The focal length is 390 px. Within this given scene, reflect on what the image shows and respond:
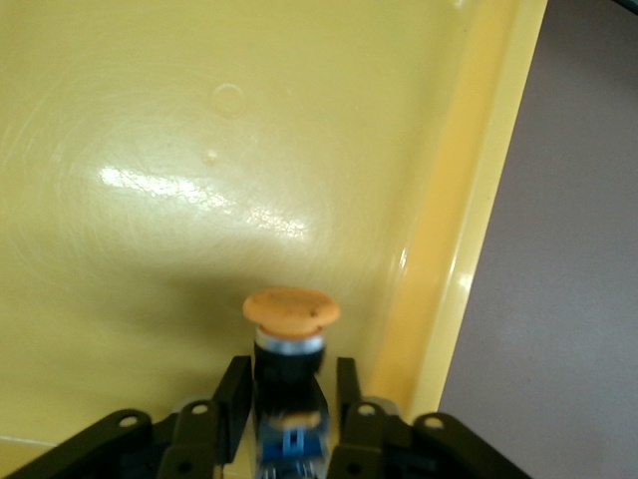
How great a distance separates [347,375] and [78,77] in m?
0.170

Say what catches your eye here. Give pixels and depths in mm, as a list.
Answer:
- tray button (290, 309): 148 mm

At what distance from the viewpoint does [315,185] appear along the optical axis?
0.193 m

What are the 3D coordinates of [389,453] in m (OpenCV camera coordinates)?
(0.019, 0.058, 0.105)

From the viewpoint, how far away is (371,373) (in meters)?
0.200

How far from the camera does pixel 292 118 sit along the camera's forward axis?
0.623ft

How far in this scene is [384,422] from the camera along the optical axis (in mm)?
112

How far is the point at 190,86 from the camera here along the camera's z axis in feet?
0.587

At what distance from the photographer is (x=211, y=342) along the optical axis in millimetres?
181

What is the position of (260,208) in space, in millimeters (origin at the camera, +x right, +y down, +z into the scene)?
(-29, -16, 187)

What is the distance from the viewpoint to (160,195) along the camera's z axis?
0.577 ft

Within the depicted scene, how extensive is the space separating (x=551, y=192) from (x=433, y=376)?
13.5cm

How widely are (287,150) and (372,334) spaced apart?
4.06 inches

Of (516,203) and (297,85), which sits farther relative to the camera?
(516,203)

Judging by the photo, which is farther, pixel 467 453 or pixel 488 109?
pixel 488 109

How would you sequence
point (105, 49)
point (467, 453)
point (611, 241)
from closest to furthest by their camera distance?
1. point (467, 453)
2. point (105, 49)
3. point (611, 241)

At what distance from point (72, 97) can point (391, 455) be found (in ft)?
0.616

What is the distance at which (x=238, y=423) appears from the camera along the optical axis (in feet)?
0.448
